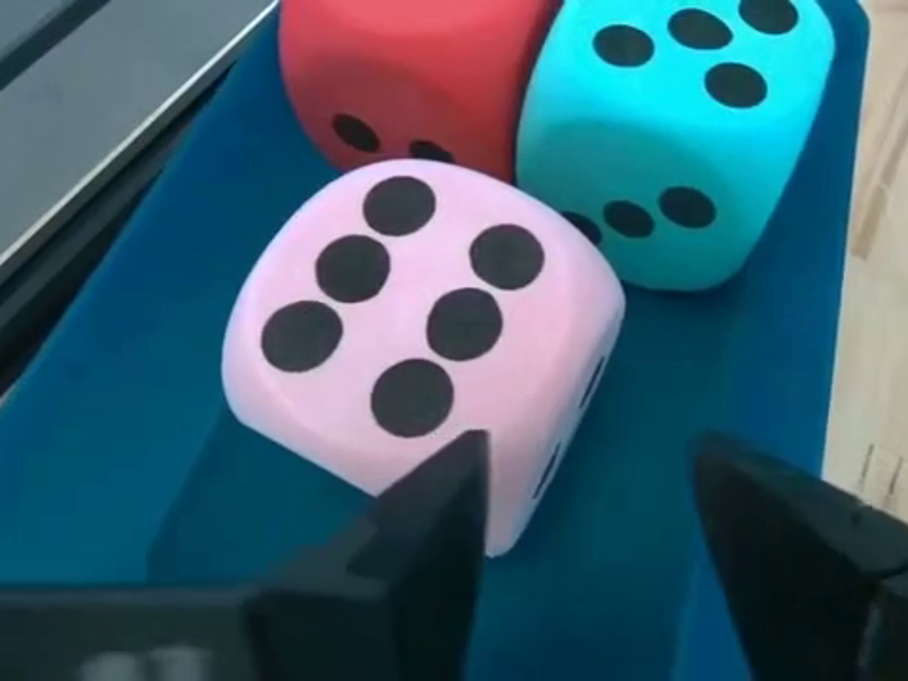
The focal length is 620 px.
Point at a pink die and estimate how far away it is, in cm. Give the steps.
Pixel: (428, 313)
Endpoints: (347, 479), (499, 183)
Size in the image = sqrt((499 - 347)^2 + (479 - 183)^2) = 333 px
True size: about 7.6 cm
Distance from the camera = focal length * true size / size in the image = 620 * 7.6 / 333 = 14.2 cm
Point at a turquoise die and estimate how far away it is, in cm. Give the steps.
Pixel: (676, 87)
Endpoints: (519, 145), (803, 145)
Size in the image = 803 - 519 = 284 px
True size: about 8.1 cm
Distance from the camera = focal length * true size / size in the image = 620 * 8.1 / 284 = 17.7 cm
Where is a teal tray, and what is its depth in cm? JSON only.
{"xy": [120, 488], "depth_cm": 17.4}
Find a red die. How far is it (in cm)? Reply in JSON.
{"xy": [407, 69], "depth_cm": 17.3}
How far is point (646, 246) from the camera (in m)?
0.20
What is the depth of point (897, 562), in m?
0.06
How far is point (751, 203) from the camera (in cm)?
17.2
